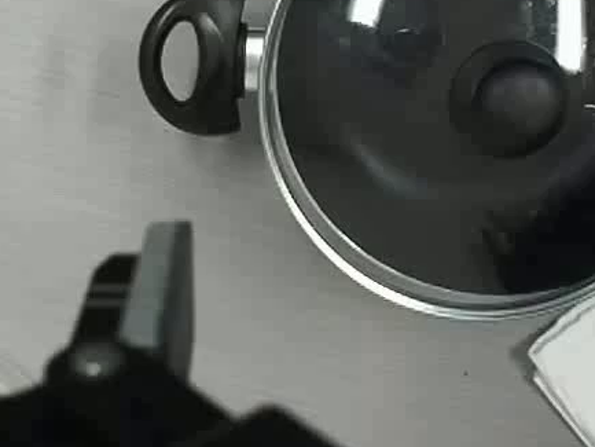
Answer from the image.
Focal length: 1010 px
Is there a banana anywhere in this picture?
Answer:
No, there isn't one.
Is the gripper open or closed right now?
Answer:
Can't tell; only one finger is clearly visible.
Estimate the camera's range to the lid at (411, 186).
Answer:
61.8 cm.
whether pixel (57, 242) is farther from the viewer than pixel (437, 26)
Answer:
Yes.
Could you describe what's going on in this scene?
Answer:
A round pan or pot with a dark looped handle sits on a plain grey surface, covered by a see-through lid with a dark knob and a shiny rim. Part of a dark gripper shows at the lower left, looking a bit blurry. Something pale and flat, perhaps folded cloth or paper, peeks in at the lower right.
